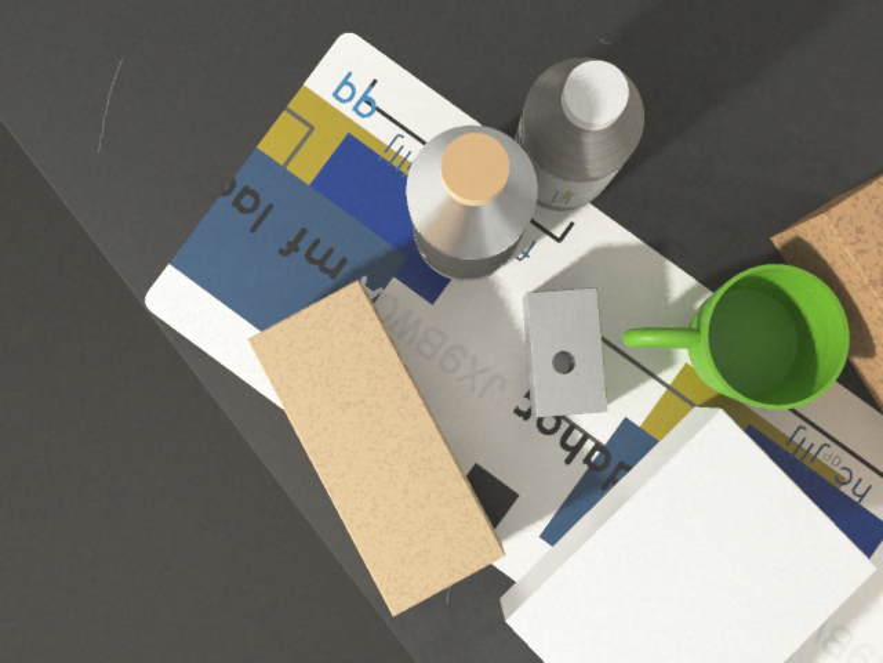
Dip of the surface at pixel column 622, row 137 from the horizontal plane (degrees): 59
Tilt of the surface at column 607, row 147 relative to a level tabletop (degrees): 59
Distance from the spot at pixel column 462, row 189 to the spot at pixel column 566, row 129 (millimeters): 83
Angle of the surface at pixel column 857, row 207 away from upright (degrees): 90
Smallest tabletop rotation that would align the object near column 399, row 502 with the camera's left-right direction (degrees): 62
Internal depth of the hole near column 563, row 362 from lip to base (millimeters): 26
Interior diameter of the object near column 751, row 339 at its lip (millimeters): 74
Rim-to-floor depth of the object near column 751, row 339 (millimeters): 61
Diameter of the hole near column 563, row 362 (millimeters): 13
